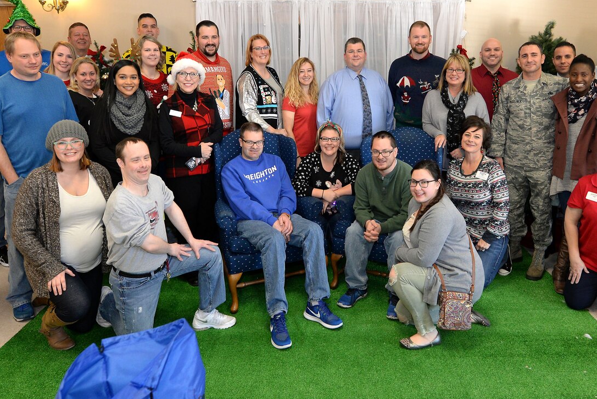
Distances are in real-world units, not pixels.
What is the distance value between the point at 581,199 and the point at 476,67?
1.82m

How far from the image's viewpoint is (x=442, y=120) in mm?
3754

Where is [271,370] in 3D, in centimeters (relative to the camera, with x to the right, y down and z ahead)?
(-12, 86, 273)

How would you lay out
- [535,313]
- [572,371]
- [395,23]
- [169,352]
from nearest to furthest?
1. [169,352]
2. [572,371]
3. [535,313]
4. [395,23]

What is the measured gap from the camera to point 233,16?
211 inches

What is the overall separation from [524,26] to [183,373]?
5.05 metres

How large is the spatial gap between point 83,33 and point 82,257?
2.95 m

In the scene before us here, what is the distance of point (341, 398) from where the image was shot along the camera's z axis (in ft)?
8.11

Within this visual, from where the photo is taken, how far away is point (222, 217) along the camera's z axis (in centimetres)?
338

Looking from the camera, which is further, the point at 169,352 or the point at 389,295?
the point at 389,295

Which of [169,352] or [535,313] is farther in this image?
[535,313]

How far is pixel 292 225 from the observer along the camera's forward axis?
3.32m

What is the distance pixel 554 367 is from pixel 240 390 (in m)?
1.58

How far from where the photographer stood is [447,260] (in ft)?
8.93

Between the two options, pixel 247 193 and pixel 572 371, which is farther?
pixel 247 193

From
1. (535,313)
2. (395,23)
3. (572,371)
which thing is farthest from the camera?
(395,23)

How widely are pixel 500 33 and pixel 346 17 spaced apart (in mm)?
1598

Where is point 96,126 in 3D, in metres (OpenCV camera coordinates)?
(-1.22, -0.46, 3.39)

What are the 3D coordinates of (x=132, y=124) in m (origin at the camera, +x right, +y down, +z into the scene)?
(-1.01, -0.48, 3.39)

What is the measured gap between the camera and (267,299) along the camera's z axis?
10.2 feet

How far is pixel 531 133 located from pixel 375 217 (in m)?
1.29

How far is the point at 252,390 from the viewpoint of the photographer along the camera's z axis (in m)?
2.57

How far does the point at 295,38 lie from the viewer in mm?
5307
